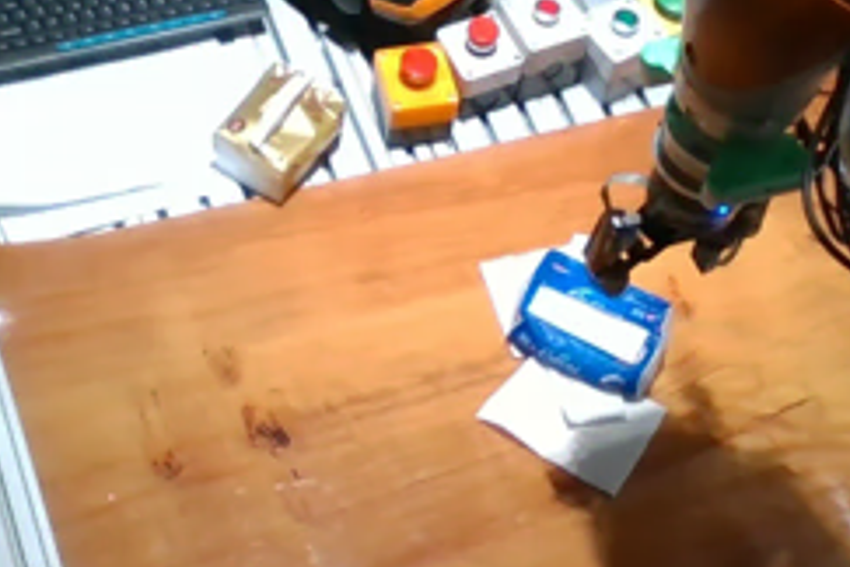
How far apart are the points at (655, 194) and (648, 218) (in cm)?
2.8
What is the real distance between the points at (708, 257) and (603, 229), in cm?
13.5
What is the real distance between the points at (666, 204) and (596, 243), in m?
0.078
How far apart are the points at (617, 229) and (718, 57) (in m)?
0.217
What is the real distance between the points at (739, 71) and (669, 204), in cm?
18.4
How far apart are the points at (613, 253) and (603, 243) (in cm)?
1.2
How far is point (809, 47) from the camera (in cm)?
99.6
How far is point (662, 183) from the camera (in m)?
1.202
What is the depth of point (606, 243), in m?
1.247
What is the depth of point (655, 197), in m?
1.219
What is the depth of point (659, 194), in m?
1.212
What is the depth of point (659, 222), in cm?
123.4
